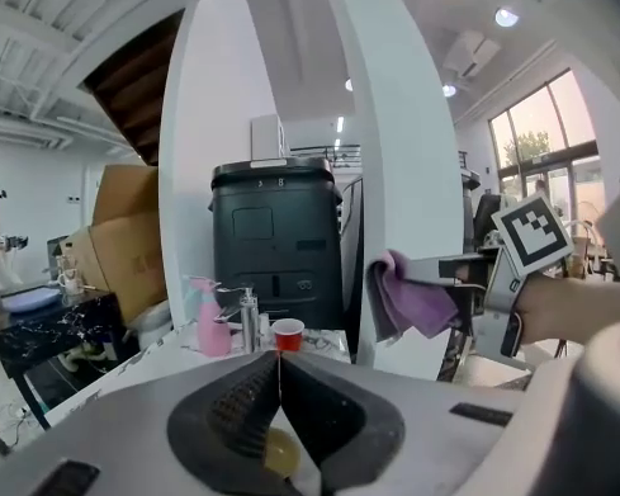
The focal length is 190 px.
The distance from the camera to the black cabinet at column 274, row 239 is 28.0 inches.
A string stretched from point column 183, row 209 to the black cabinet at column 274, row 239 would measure 18.0 inches.
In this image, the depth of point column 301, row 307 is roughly 29.2 inches.
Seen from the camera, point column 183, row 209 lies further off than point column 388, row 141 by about 13.0 inches.
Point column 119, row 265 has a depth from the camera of 22.9 inches.
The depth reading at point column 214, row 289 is 16.1 inches.
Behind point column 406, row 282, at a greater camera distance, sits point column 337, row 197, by 23.9 inches.
